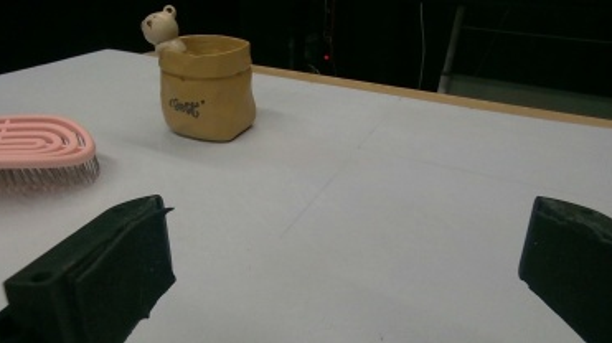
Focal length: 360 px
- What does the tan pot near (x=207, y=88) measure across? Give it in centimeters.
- Something like 7.9 cm.
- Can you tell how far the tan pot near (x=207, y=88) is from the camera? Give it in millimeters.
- Looks like 291 mm.
